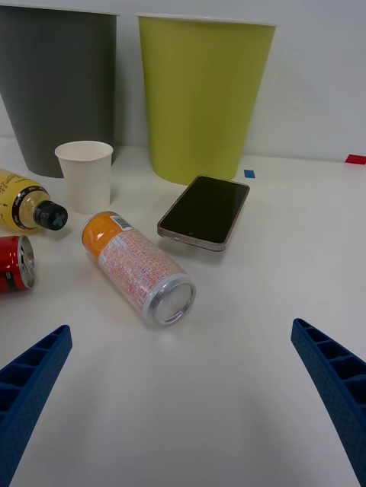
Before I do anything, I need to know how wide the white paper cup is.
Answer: 2.3 inches
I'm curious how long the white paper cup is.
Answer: 3.9 inches
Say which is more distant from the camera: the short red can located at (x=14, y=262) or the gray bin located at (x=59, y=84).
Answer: the gray bin
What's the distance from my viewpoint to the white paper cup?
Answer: 14.6 inches
